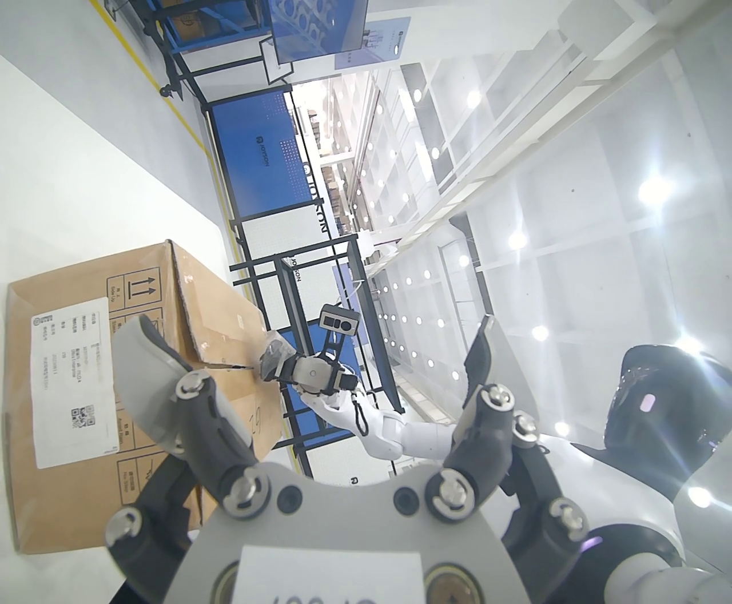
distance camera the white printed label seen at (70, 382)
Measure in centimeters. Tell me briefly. The depth of the white printed label seen at (70, 382) is 21.1 cm.
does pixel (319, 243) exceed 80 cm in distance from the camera Yep.
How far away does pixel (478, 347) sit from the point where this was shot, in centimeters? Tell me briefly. The camera sees pixel (478, 347) at a depth of 10.5 cm.
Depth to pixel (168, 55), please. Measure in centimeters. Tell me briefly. From the lens, pixel (168, 55) is about 214.5 cm away.
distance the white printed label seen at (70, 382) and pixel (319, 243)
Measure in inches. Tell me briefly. As the crow flies, the white printed label seen at (70, 382) to pixel (319, 243) is 40.3 in.
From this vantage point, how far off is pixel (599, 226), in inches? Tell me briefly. In camera coordinates, pixel (599, 226) has a depth of 145.2 in.
